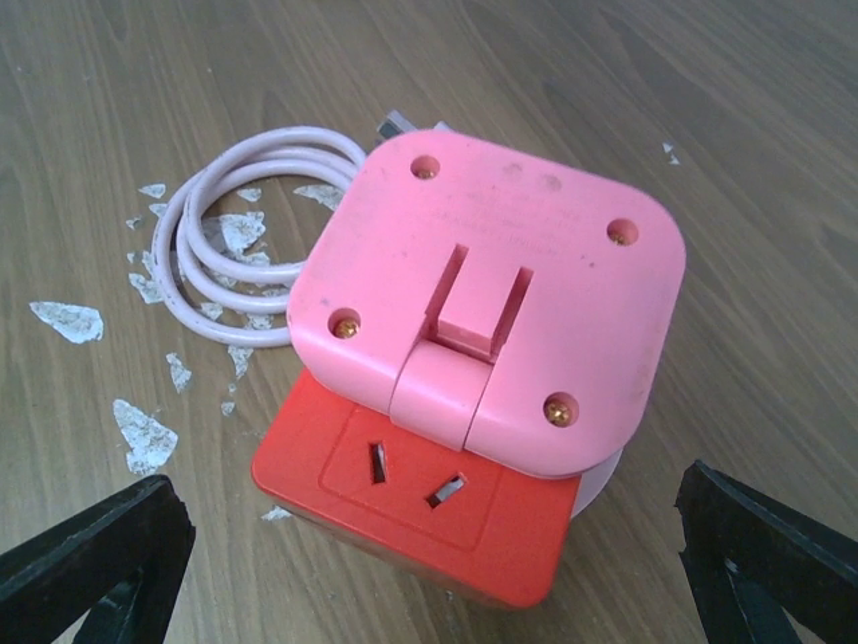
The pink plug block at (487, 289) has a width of 6.4 centimetres.
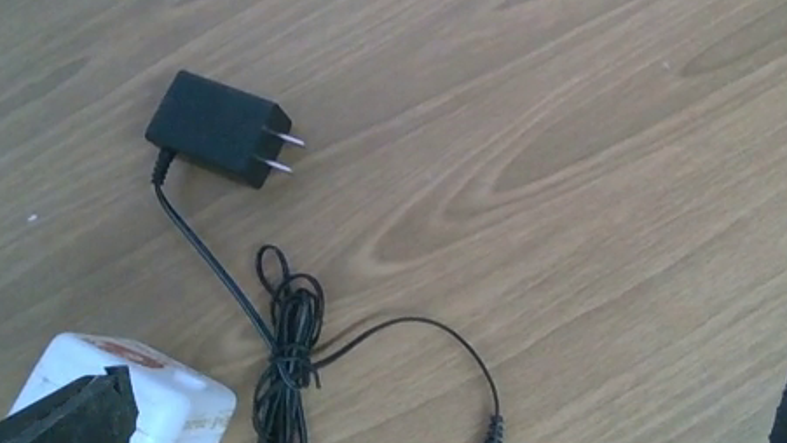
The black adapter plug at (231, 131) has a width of 3.5 centimetres.
